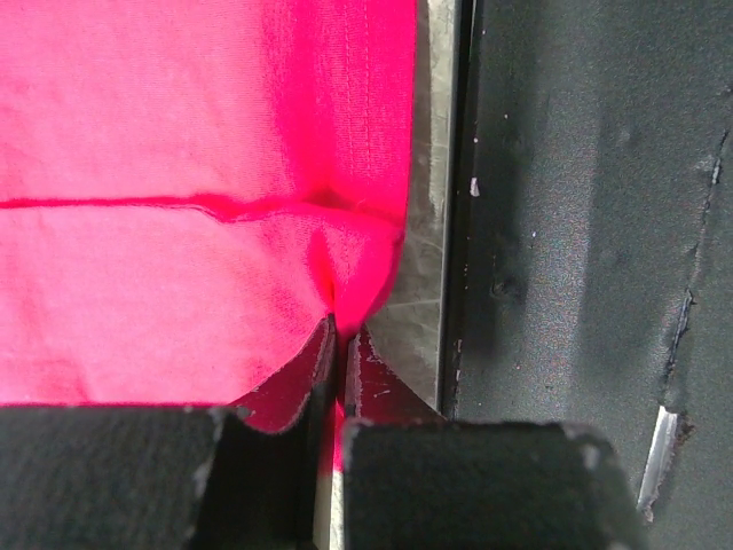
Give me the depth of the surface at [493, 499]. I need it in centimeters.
~3.0 cm.

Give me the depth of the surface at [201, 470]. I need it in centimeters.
~3.2 cm.

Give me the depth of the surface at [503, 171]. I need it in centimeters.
~13.0 cm.

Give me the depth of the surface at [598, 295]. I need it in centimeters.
~13.0 cm.

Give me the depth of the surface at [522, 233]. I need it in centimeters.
~13.2 cm.

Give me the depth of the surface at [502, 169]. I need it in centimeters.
~12.9 cm.

